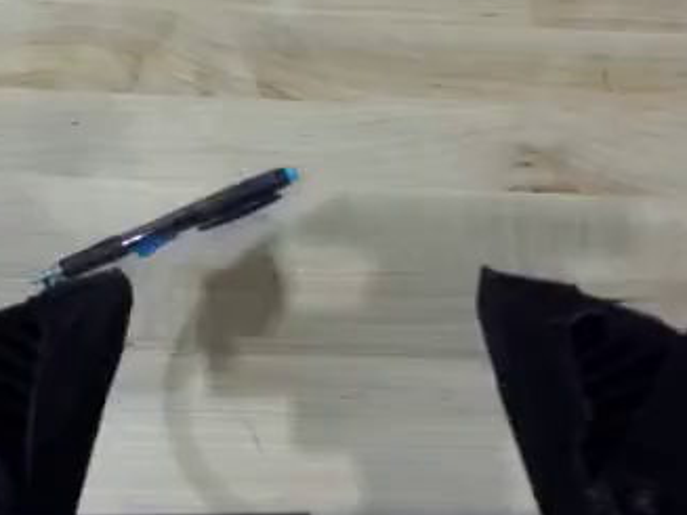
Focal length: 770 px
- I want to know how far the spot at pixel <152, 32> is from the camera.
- 40.5cm
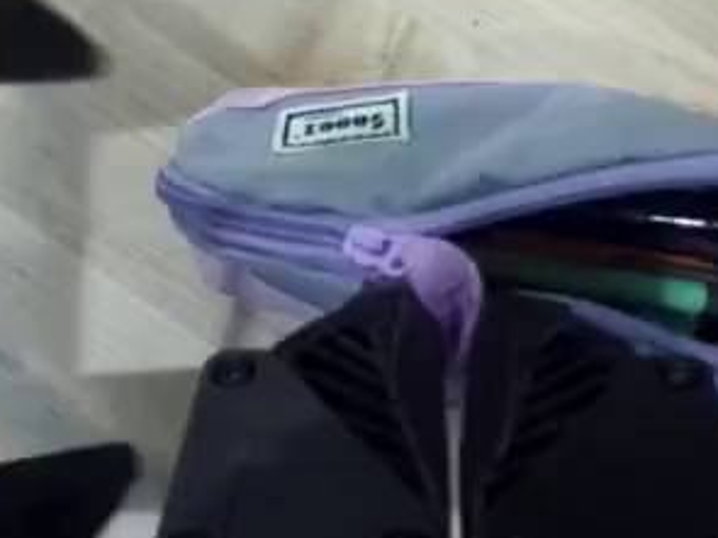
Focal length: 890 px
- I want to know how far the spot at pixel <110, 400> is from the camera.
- 33.5cm
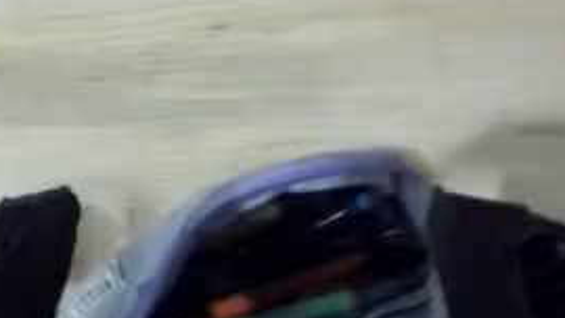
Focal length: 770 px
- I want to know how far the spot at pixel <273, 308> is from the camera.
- 35.8cm
